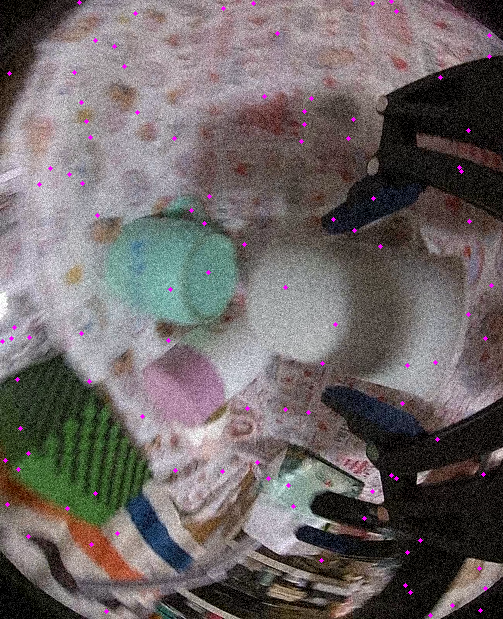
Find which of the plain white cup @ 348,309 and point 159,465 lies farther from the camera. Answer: Farther: point 159,465
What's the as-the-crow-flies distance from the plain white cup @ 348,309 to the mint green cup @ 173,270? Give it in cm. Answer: About 11.4 cm, straight-line.
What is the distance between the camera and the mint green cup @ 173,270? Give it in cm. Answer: Depth: 15.1 cm.
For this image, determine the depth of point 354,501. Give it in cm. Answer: About 9.5 cm from the camera.
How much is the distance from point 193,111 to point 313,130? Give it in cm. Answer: Around 13.0 cm, point to point.
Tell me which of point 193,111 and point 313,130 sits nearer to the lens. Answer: Point 313,130, by the look of it.
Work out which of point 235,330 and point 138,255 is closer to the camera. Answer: Point 138,255.
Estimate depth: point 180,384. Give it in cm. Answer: 15.3 cm, roughly.
